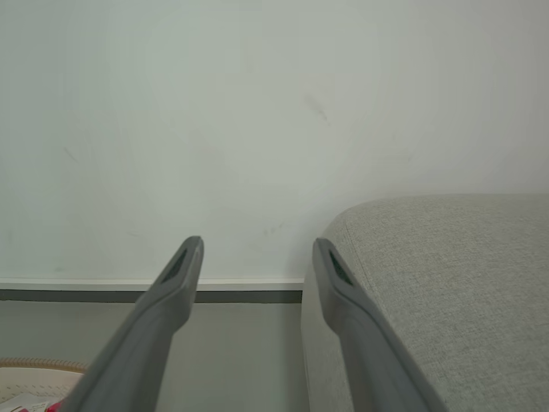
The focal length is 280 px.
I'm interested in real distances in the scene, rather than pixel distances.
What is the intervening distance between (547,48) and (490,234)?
35.0 cm

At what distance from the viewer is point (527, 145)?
0.48 m

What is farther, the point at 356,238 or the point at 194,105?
the point at 194,105

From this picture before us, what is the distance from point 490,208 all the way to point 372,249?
145mm

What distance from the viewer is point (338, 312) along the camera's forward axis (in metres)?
0.08

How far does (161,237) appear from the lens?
0.55 meters

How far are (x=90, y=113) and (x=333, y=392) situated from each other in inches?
20.07

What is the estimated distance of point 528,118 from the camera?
459 mm

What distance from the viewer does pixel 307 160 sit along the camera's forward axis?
19.18 inches

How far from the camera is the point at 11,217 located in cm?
51.9

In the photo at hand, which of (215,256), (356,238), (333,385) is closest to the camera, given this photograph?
(333,385)

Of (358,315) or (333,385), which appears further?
(333,385)

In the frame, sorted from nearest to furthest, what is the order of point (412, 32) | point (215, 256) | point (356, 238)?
point (356, 238) < point (412, 32) < point (215, 256)

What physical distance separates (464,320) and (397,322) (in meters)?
0.04

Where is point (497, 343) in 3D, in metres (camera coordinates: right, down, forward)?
(0.145, 0.089, 0.175)

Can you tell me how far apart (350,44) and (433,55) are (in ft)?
0.40

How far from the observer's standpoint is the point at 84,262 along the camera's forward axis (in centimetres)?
57.8

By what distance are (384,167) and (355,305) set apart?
0.46 meters

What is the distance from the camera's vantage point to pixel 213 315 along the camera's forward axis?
23.82 inches

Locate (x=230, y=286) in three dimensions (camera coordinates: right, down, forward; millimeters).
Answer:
(-100, 179, 603)

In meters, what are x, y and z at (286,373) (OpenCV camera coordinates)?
(0.022, 0.314, 0.495)

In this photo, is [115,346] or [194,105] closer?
[115,346]

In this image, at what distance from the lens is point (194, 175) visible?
494mm
